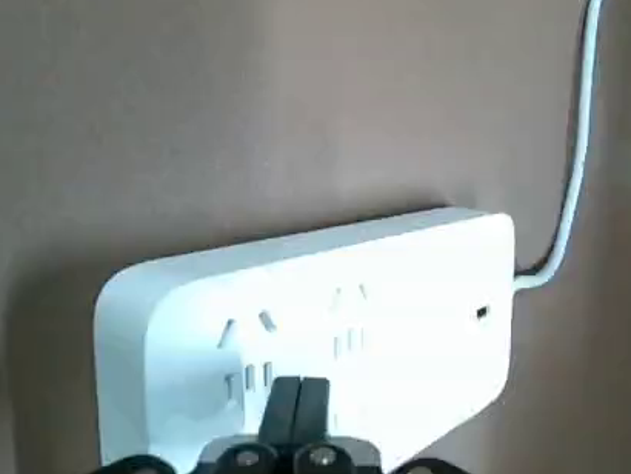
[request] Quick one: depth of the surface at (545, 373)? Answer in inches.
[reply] ~15.3 in
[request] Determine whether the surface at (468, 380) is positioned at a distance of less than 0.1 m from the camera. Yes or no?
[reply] no
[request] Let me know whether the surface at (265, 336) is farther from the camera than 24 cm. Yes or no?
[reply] no
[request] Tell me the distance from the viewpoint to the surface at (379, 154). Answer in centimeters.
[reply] ~23.5 cm
